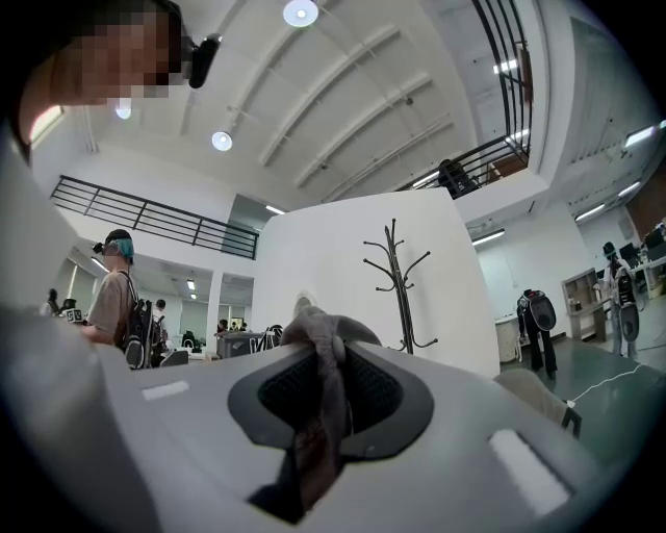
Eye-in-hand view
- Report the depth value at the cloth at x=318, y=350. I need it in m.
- Roughly 0.091 m.
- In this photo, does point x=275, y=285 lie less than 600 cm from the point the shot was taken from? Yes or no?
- Yes.
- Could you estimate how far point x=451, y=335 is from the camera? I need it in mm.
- Roughly 796 mm.
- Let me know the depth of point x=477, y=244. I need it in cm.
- Roughly 284.2 cm.
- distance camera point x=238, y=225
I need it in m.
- Roughly 4.993 m.
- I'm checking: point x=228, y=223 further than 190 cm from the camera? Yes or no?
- Yes.
